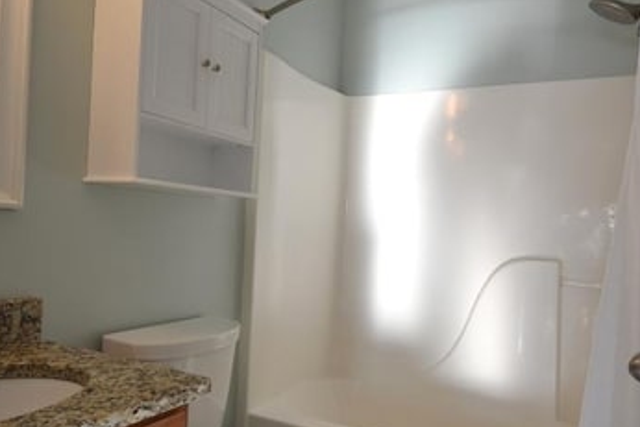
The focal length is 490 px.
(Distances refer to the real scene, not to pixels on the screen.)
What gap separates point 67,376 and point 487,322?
1.78 metres

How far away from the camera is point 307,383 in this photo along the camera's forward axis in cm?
226

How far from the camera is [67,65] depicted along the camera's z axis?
4.25 feet

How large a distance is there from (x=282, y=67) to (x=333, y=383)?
1.48 m

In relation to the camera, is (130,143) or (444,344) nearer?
(130,143)

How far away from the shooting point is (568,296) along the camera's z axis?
2.04 m

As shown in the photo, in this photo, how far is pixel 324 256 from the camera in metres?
2.45

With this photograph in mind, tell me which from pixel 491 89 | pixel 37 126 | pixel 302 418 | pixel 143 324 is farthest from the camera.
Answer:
pixel 491 89

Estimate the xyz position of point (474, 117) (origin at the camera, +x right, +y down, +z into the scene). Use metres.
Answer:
(0.74, -0.45, 2.30)

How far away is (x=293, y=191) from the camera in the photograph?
2199 mm

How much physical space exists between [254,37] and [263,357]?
1.22 m

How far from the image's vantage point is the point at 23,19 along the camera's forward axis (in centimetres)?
119

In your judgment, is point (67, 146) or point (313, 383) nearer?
point (67, 146)

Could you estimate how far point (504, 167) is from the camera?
87.5 inches

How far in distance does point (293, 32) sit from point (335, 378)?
1663 millimetres

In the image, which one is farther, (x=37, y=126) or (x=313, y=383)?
(x=313, y=383)

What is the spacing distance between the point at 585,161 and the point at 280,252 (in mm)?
1364

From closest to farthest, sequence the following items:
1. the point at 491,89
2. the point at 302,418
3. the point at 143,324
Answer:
the point at 143,324
the point at 302,418
the point at 491,89

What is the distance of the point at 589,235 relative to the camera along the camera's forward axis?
6.64 feet

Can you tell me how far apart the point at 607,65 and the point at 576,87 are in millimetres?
148

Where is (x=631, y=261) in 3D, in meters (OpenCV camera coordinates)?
(0.85, 0.13, 1.28)

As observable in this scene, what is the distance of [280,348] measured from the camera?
2.12 m

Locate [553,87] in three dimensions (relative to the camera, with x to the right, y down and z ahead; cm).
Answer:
(104, -55, 213)
